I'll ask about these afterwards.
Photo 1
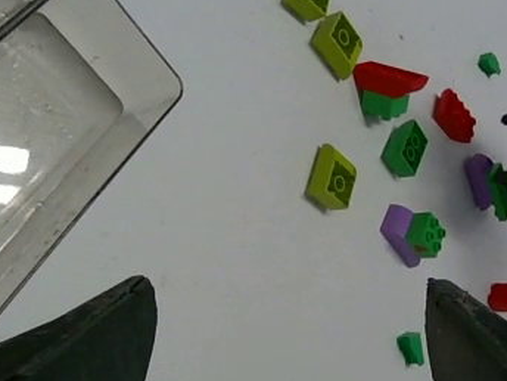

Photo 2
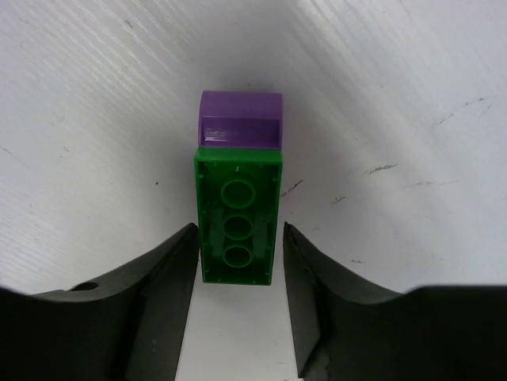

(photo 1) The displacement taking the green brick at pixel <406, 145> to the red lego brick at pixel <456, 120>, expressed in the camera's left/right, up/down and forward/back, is 7.0 centimeters right, 4.0 centimeters up and 8.5 centimeters forward.
